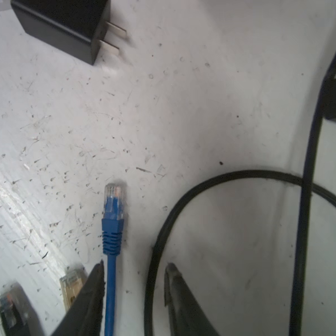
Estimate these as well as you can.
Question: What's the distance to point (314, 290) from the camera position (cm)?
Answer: The camera is 18.8cm from point (314, 290).

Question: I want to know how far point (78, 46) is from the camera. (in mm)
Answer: It's about 110mm away.

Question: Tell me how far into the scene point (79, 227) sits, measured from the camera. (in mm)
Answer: 123mm, roughly.

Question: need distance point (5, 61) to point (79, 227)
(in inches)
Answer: Around 4.6in.

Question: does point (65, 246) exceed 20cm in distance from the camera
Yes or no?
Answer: No

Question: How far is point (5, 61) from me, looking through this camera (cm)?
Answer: Depth: 10.9cm.

